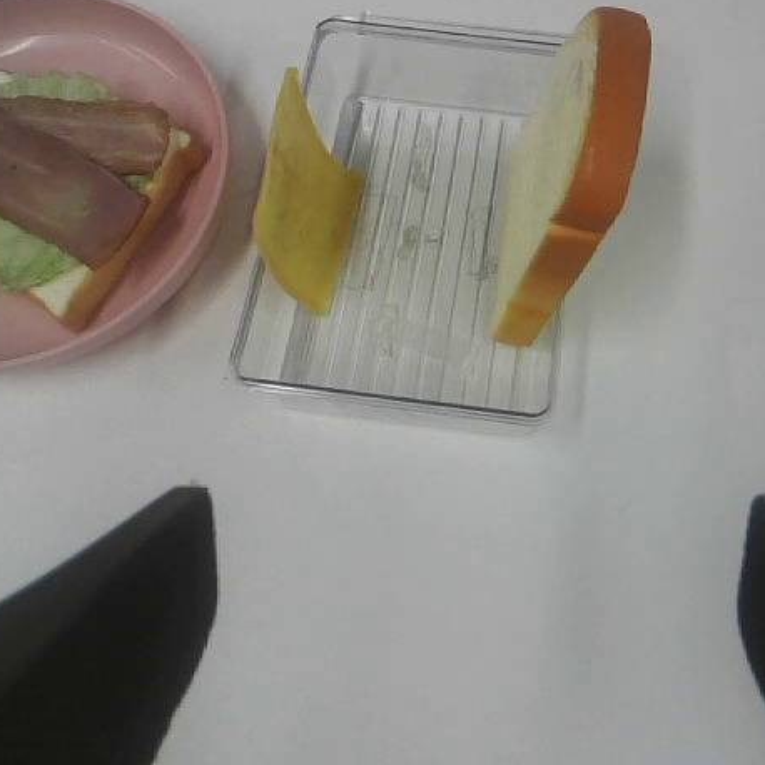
In the pointing direction, the distance still to close between the jaws and the bread seen at (572,164) is 18 centimetres.
Getting the TCP in line with the bread seen at (572,164) takes 3 centimetres right and 3 centimetres up.
